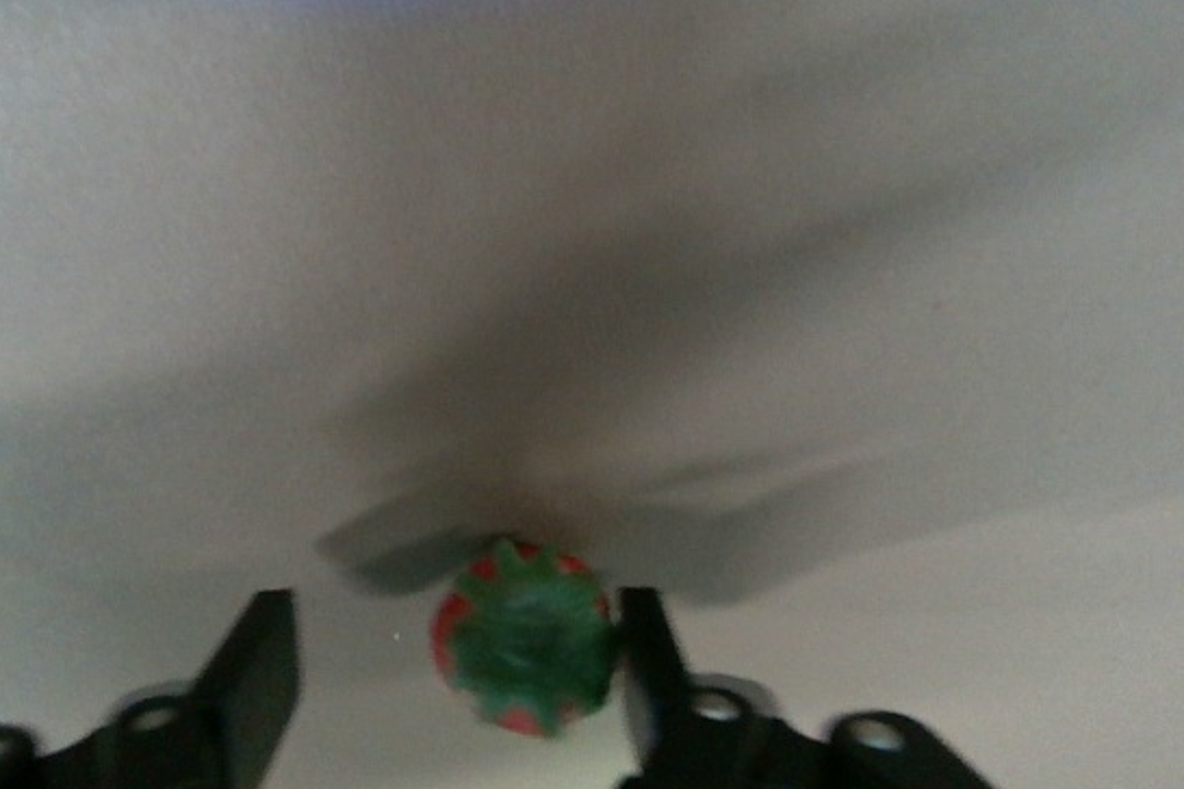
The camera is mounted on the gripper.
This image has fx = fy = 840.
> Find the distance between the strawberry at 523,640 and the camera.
Close to 14.0 centimeters.
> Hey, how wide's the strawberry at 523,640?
It's about 3.2 centimeters across.
